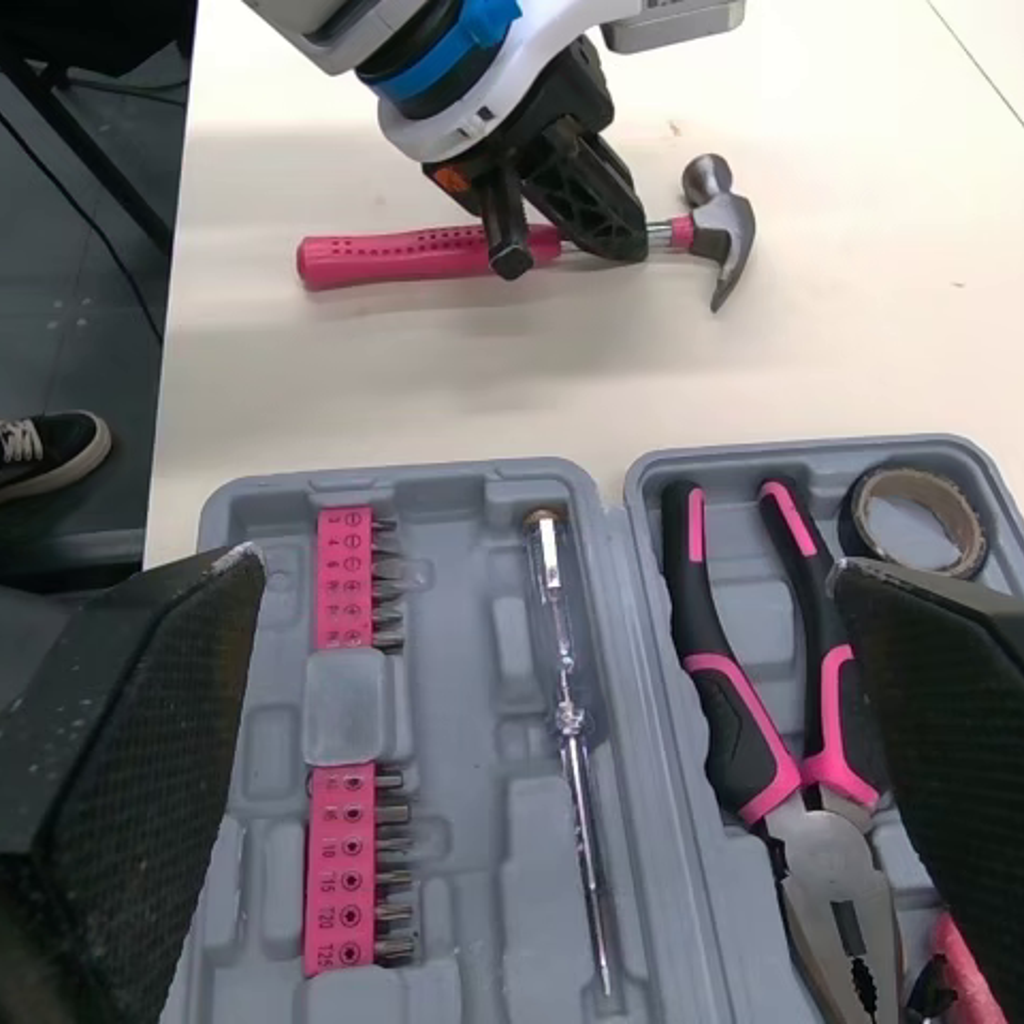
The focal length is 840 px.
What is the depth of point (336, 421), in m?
0.29
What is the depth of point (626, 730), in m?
0.21
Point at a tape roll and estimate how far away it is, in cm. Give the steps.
Location: (912, 485)
Opposite edges: (844, 503), (984, 533)
Size in pixels = sqrt((984 - 844)^2 + (533 - 503)^2) = 143 px
Actual size: about 4.4 cm
Distance from the camera = focal length * actual size / size in pixels = 840 * 4.4 / 143 = 25.8 cm
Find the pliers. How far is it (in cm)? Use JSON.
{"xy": [809, 809], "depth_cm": 20.9}
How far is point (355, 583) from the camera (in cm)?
24.0
